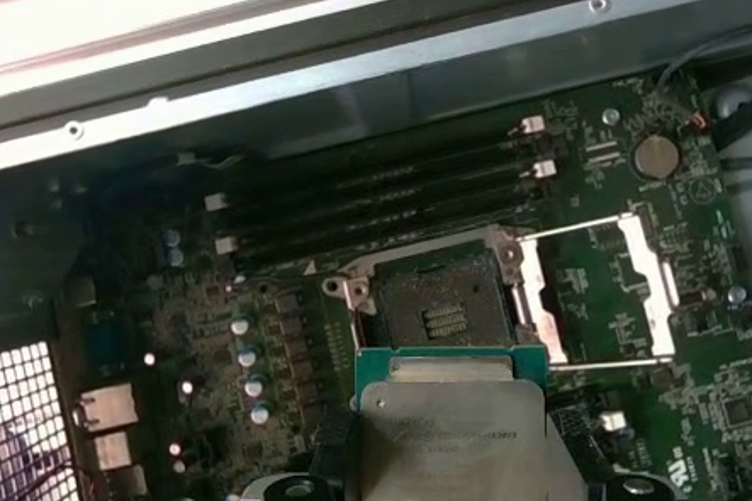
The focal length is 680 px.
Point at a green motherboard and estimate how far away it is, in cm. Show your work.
Position in the image: (233, 287)
Edges: (139, 392), (747, 280)
Span in the image = sqrt((747 - 139)^2 + (392 - 280)^2) = 618 px
Physical span: about 28.2 cm
Distance from the camera = focal length * physical span / span in the image = 680 * 28.2 / 618 = 31.0 cm
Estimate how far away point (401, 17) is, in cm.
17.1
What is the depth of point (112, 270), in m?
0.318
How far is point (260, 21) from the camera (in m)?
0.351
